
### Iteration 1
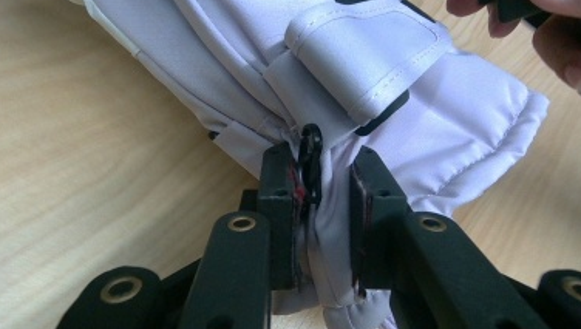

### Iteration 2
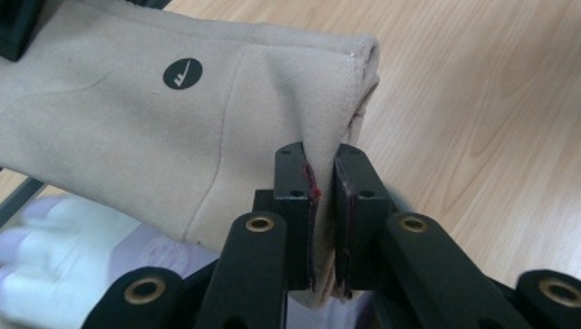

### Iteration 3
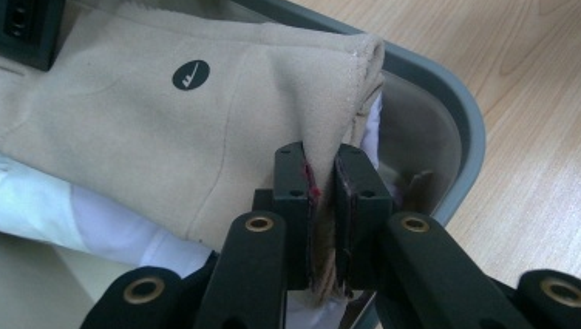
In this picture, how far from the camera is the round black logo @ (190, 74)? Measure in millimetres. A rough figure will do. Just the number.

144

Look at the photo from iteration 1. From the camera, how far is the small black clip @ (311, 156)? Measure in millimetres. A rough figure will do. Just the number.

91

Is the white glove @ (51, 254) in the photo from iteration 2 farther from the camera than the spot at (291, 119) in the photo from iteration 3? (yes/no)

Yes.

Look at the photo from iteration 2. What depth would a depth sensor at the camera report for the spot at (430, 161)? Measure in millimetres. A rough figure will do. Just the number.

253

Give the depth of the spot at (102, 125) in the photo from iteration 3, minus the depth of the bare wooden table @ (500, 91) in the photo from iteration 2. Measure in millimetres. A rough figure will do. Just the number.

-115

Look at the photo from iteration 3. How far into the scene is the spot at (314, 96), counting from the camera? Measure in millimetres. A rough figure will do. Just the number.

109

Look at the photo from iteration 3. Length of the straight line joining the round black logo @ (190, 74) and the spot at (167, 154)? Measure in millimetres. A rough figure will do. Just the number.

36

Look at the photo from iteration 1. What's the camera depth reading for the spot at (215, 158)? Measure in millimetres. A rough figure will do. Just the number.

168

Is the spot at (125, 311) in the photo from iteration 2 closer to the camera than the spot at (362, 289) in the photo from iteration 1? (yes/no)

Yes.

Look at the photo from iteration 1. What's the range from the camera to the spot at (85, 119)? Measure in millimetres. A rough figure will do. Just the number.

157

